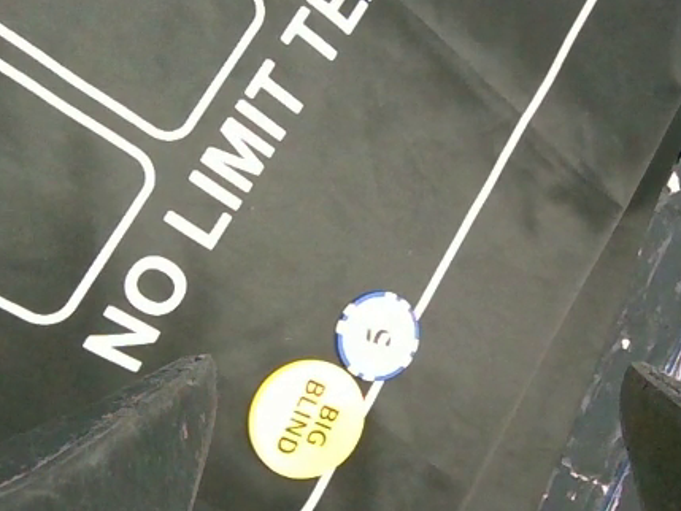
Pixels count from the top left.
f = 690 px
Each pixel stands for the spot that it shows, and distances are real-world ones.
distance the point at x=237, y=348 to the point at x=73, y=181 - 8.6cm
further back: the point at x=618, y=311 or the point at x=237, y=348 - the point at x=618, y=311
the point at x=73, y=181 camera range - 25.7cm
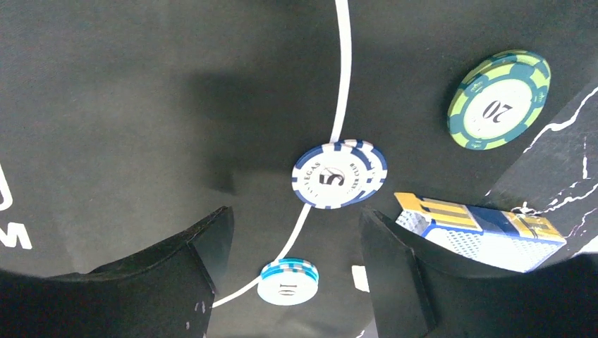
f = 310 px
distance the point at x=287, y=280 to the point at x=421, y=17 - 16.4cm
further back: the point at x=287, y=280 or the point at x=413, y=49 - the point at x=287, y=280
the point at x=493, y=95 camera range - 12.4cm
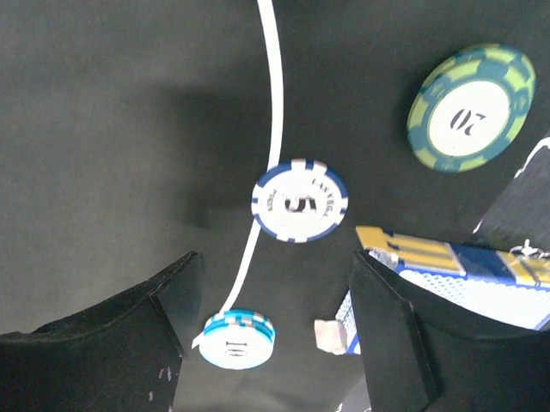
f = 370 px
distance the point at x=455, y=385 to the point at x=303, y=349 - 17.1cm
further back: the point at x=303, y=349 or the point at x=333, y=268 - the point at x=303, y=349
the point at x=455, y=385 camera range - 6.1cm
